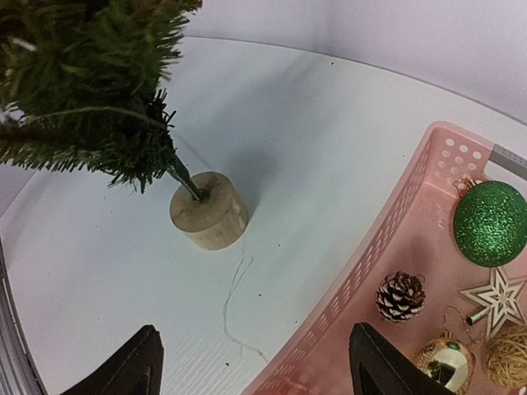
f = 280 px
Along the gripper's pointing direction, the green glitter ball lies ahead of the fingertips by 8.5 cm.
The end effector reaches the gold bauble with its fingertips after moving 13.8 cm right, 8.6 cm down and 2.1 cm forward.
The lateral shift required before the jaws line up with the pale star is 22.0 cm right.
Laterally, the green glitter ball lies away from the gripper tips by 18.9 cm right.
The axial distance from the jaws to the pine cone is 7.8 cm.
